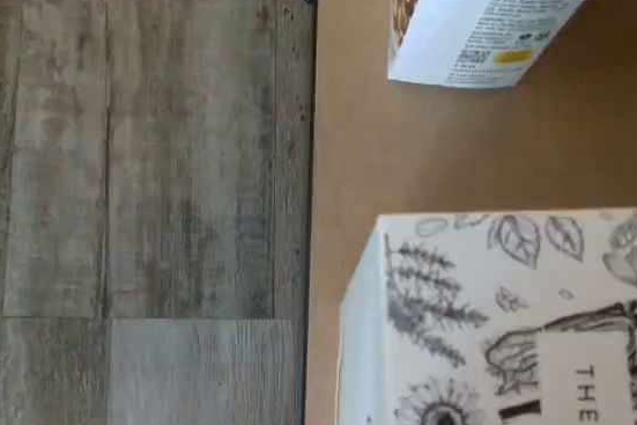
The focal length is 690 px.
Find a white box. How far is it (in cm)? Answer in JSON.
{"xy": [452, 38], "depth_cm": 26.3}
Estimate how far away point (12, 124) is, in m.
0.367
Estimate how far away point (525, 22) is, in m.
0.249
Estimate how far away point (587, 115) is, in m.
0.312
